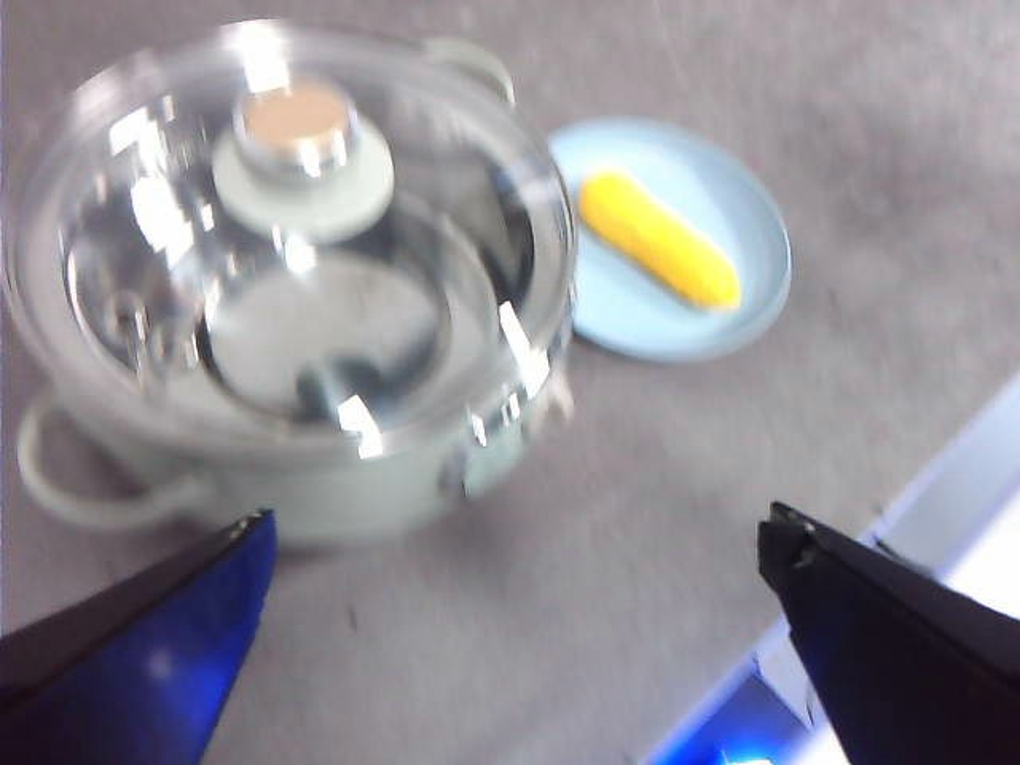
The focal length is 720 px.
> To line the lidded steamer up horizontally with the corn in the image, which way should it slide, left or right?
right
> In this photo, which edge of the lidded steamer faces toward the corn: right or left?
right
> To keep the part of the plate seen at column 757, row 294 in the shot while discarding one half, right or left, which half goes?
left
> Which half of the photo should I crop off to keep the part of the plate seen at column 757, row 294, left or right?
left
